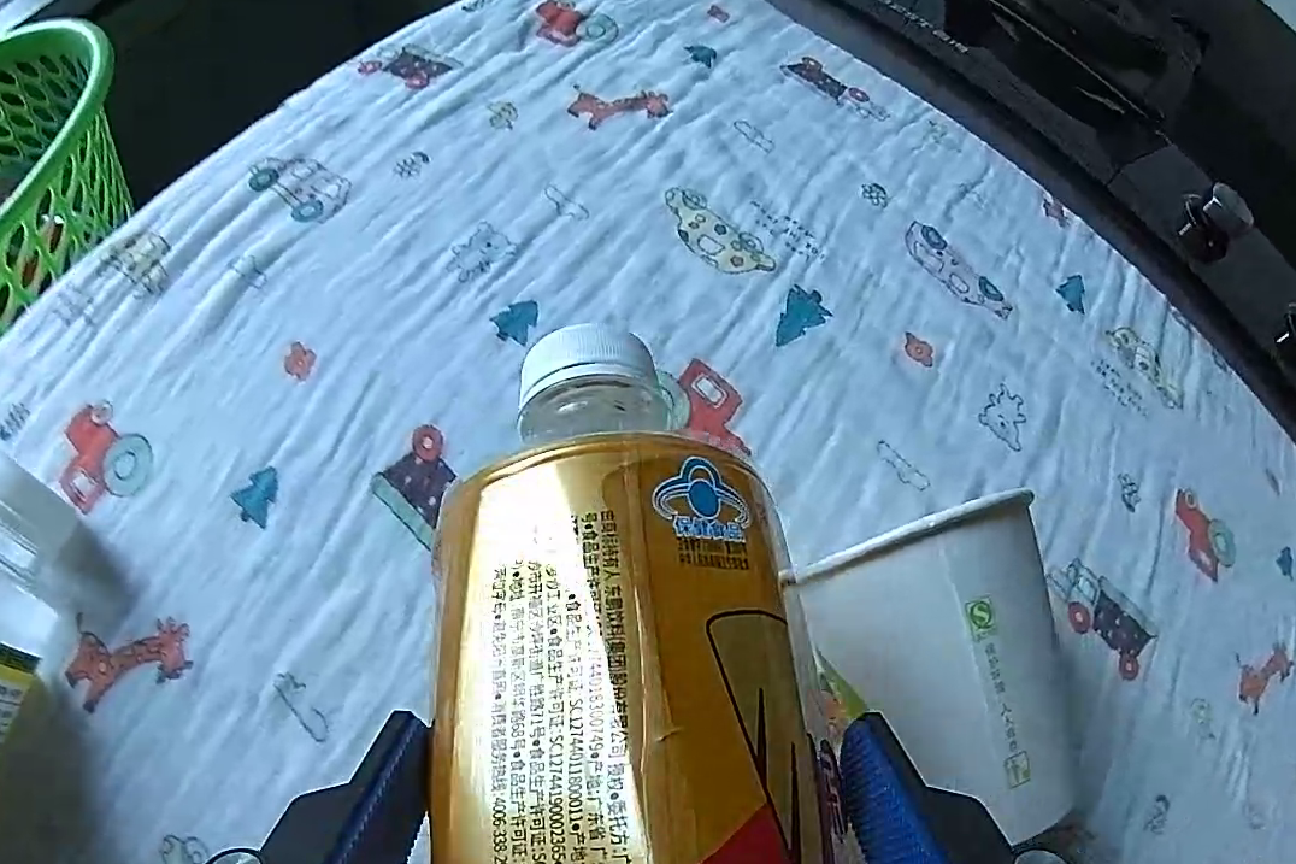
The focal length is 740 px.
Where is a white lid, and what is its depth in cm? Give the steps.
Location: (570, 354)
Edge pixels: (520, 371), (649, 351)
Apparent span = √((649 - 520)² + (371 - 351)²) = 131 px
Real span ≈ 2.6 cm
Depth = focal length · real span / apparent span = 740 · 2.6 / 131 = 14.7 cm
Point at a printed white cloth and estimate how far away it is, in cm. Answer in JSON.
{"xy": [261, 387], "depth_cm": 22.0}
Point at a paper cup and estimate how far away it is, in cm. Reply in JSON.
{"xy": [931, 621], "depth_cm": 15.9}
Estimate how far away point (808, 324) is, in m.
0.25
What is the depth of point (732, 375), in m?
0.24
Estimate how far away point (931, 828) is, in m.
0.08
